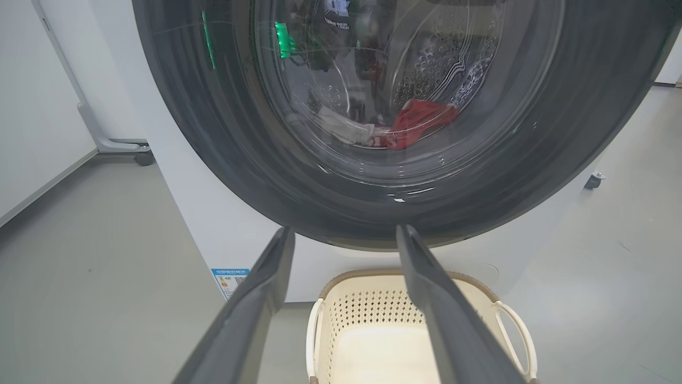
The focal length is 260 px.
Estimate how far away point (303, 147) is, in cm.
30.9
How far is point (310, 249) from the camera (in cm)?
39.3
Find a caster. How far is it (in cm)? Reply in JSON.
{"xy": [143, 158], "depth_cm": 80.8}
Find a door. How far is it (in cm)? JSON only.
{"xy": [212, 133], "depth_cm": 24.6}
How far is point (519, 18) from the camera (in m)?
0.253
